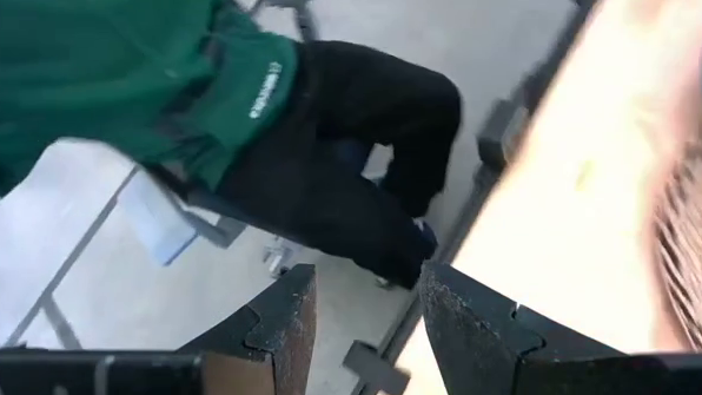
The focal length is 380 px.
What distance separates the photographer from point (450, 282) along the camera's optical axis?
90mm

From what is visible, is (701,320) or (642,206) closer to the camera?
(701,320)

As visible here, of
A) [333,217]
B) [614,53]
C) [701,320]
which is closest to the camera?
[701,320]

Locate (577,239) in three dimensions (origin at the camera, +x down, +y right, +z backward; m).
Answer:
(0.035, 0.188, -0.319)

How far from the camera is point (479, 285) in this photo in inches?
3.40

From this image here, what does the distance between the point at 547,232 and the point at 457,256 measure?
77mm

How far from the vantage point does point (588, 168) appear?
345mm

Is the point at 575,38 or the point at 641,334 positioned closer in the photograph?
the point at 641,334

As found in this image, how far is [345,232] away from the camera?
1.919ft

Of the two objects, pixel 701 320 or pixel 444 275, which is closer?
pixel 444 275

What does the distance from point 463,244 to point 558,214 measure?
0.274 ft

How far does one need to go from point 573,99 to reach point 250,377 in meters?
0.422

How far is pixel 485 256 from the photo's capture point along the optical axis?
341 mm

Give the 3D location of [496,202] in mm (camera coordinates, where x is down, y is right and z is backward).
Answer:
(4, 134, -357)

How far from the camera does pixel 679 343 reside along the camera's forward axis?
27.1 cm

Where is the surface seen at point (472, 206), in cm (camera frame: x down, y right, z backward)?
(0.9, 11.4, -36.2)

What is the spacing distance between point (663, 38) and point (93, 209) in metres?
2.130

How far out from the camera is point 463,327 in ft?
0.268

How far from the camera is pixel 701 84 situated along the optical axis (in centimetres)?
34.1

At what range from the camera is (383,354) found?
0.341 meters

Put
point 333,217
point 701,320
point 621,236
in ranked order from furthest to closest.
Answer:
1. point 333,217
2. point 621,236
3. point 701,320

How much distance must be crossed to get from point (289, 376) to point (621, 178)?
362mm
